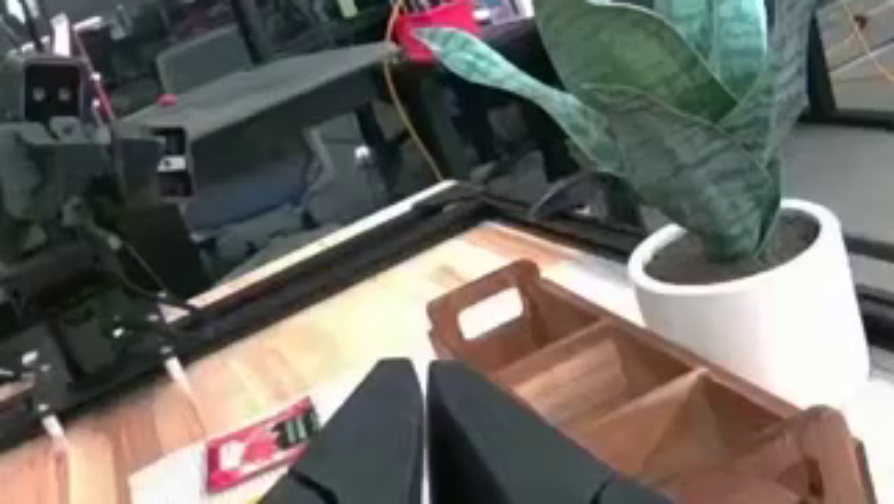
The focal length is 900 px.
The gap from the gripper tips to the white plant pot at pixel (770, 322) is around 12.0 inches.
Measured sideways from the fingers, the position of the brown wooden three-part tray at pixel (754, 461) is 4.8 inches right.
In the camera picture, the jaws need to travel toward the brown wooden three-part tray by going down.
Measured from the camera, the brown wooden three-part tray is 11.4 inches away.
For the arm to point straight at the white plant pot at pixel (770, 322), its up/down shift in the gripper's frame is 4.1 inches down.
